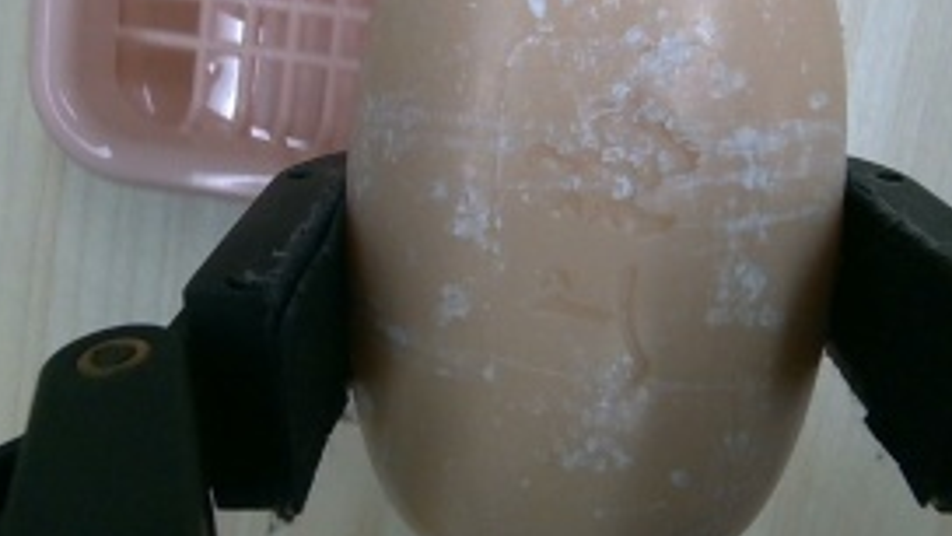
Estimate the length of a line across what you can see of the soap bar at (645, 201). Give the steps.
Real span ≈ 5.2 cm
Edge pixels: (351, 201), (838, 201)
Span in pixels = 838 − 351 = 487 px
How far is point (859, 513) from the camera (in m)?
0.178
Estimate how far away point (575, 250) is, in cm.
7.3
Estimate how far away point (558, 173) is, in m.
0.072
